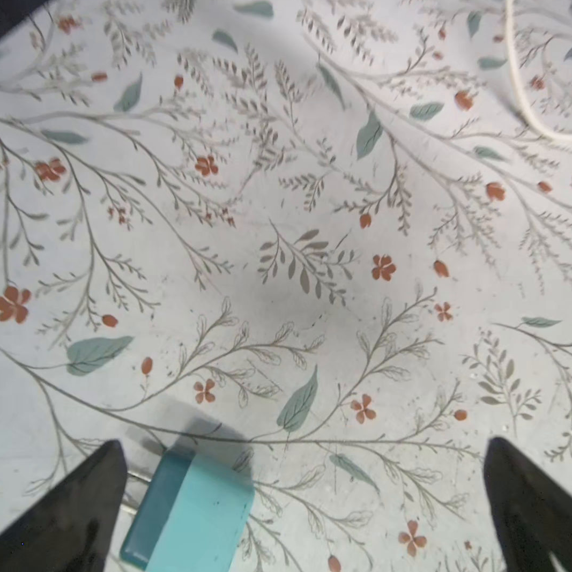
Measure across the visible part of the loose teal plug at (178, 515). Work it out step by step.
True size ≈ 4.4 cm
Edges: (142, 501), (239, 540)
Apparent size = √((239 − 142)² + (540 − 501)²) = 105 px
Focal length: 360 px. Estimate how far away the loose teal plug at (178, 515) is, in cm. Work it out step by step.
Depth = focal length × true size / apparent size = 360 × 4.4 / 105 = 15.1 cm
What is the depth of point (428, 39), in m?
0.30
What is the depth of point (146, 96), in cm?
24.1
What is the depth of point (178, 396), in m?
0.19
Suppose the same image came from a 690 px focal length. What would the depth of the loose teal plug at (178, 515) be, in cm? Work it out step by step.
Depth = focal length × true size / apparent size = 690 × 4.4 / 105 = 28.9 cm
